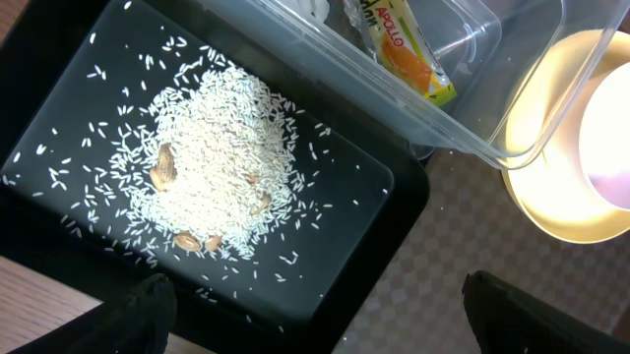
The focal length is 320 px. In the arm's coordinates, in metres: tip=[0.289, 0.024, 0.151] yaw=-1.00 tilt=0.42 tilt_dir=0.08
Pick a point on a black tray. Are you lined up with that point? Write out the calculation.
Black tray: at (342, 266)
Going straight down, the gripper lands at: (274, 203)
Offset right in the picture ≈ 0.056 m
Offset up in the picture ≈ -0.055 m
Picture right, in the arm's axes = (cos(yaw), sin(yaw)) = (cos(-1.00), sin(-1.00)) = (0.540, -0.841)
Picture up, in the arm's axes = (-sin(yaw), cos(yaw)) = (0.841, 0.540)
Move = offset right * picture right + offset up * picture up = 0.056 * (0.540, -0.841) + (-0.055) * (0.841, 0.540) = (-0.016, -0.077) m
New position = tip + move = (0.289, 0.024) + (-0.016, -0.077) = (0.273, -0.053) m
Distance to move = sqrt((-0.016)^2 + (-0.077)^2) = 0.079 m
Lined up (within 0.02 m)? 0.079 >= 0.02, so no
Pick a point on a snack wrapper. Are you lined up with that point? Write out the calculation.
Snack wrapper: at (401, 45)
Going straight down, the gripper lands at: (274, 203)
Offset right in the picture ≈ 0.093 m
Offset up in the picture ≈ 0.121 m
Picture right, in the arm's axes = (cos(yaw), sin(yaw)) = (cos(-1.00), sin(-1.00)) = (0.540, -0.841)
Picture up, in the arm's axes = (-sin(yaw), cos(yaw)) = (0.841, 0.540)
Move = offset right * picture right + offset up * picture up = 0.093 * (0.540, -0.841) + 0.121 * (0.841, 0.540) = (0.152, -0.013) m
New position = tip + move = (0.289, 0.024) + (0.152, -0.013) = (0.441, 0.011) m
Distance to move = sqrt(0.152^2 + (-0.013)^2) = 0.153 m
Lined up (within 0.02 m)? 0.153 >= 0.02, so no
